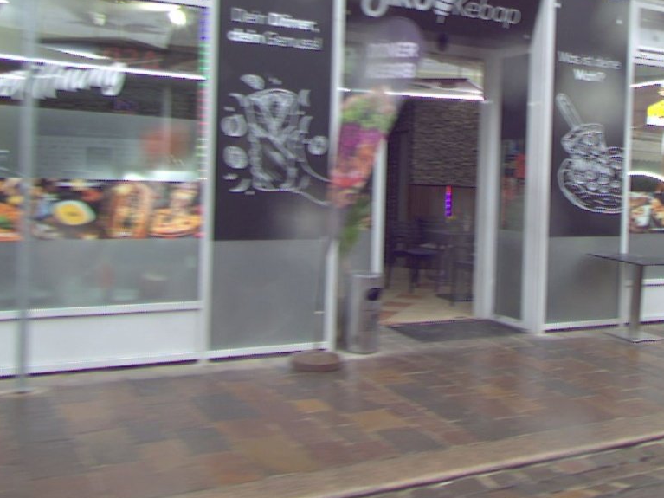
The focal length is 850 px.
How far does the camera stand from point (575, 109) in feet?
25.6

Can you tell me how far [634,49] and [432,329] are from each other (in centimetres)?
335

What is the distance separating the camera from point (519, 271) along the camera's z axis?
314 inches

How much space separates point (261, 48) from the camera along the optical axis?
646cm

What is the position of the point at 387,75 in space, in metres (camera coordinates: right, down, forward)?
(0.39, -1.15, 5.80)

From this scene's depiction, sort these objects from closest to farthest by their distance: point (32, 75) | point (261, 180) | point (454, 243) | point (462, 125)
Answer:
point (32, 75), point (261, 180), point (454, 243), point (462, 125)

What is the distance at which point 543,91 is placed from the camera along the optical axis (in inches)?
301

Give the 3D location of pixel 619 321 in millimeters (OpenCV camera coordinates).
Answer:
(2855, 695, 8312)

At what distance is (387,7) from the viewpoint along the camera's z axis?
22.4 ft

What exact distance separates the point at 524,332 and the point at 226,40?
12.1ft

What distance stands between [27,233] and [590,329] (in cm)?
505

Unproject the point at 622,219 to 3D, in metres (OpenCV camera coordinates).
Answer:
(2.89, -0.27, 8.24)

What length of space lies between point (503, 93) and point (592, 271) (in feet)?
6.17

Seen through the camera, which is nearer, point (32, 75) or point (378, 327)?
point (32, 75)

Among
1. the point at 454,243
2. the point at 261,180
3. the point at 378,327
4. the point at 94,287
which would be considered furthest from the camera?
the point at 454,243

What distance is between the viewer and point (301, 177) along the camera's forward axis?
669 centimetres

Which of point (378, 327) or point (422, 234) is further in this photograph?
point (422, 234)

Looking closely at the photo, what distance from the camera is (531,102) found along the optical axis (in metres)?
7.74

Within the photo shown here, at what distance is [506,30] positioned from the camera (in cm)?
795

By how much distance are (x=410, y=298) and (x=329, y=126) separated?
308cm

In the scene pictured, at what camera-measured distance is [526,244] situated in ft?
25.8

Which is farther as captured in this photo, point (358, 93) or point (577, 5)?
point (577, 5)

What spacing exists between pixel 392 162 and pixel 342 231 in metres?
6.36
